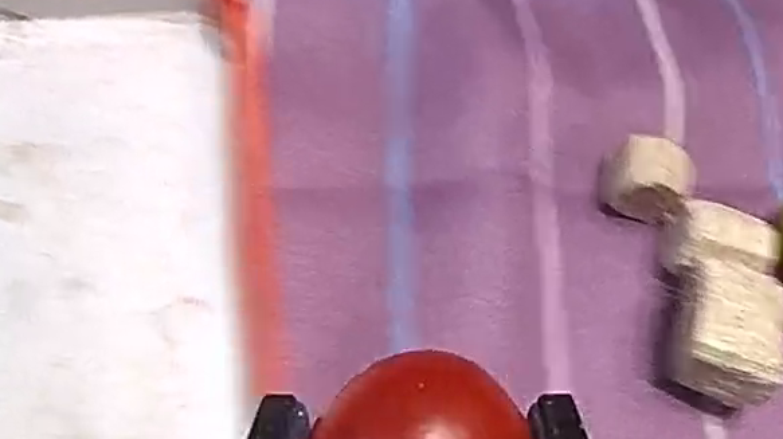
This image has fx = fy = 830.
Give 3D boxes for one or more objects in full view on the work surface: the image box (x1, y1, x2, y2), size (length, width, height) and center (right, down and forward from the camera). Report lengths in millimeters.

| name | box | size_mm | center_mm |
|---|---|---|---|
| beige wooden block | [599, 136, 694, 223] | [22, 16, 17] | [70, -10, 225] |

